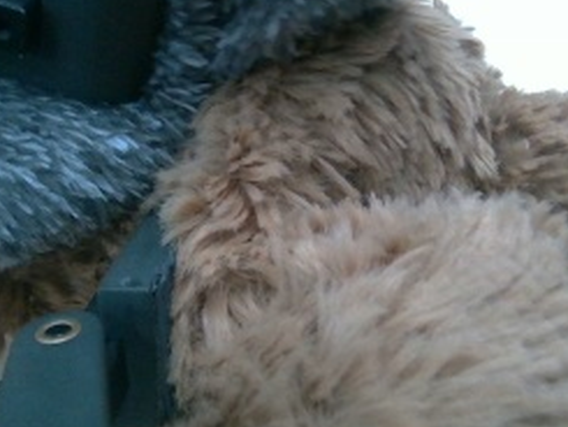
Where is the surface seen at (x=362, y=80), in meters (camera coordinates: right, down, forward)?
(0.013, -0.022, 0.083)

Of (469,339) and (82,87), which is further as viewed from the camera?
(82,87)

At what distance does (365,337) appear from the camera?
2.60 inches

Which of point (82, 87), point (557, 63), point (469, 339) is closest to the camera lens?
point (469, 339)

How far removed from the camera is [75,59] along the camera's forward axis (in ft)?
0.270

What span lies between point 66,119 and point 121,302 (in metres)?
0.042

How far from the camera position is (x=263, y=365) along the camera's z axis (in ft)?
0.224

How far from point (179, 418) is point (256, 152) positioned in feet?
0.136

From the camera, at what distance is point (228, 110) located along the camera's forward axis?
8.2 centimetres

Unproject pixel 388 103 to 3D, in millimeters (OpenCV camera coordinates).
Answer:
(17, -18, 82)

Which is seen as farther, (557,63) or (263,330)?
(557,63)

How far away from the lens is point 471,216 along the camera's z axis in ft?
0.250

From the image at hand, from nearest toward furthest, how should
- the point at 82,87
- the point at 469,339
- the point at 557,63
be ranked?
the point at 469,339, the point at 82,87, the point at 557,63

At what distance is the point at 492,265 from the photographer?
0.070 m

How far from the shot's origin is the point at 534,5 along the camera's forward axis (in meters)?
0.342

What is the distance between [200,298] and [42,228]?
4.0 centimetres

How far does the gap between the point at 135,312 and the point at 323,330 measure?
0.085 ft

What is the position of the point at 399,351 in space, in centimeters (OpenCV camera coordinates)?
(1.5, 1.7, 6.4)

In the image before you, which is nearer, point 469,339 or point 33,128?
point 469,339

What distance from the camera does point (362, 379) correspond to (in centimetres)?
6.3

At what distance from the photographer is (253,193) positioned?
0.078 meters
